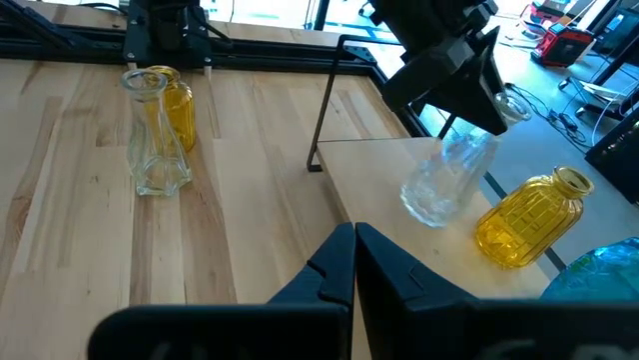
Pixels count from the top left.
Physically, the amber vase near (520, 228) is about 11.6 cm in length.
The amber vase near (520, 228) sits 31.9 cm from the camera.
